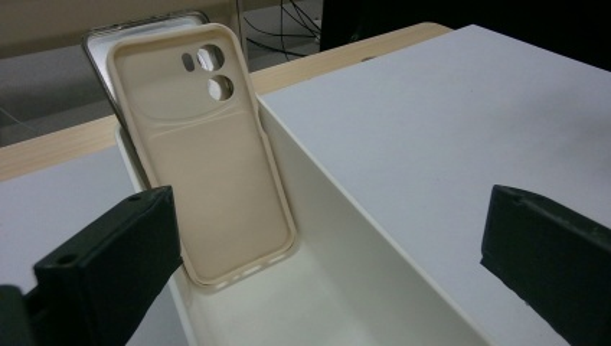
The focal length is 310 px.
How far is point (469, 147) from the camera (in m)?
0.35
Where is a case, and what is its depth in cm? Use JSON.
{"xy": [205, 152], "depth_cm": 21.5}
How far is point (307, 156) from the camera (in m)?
0.18
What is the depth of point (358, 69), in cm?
46.3
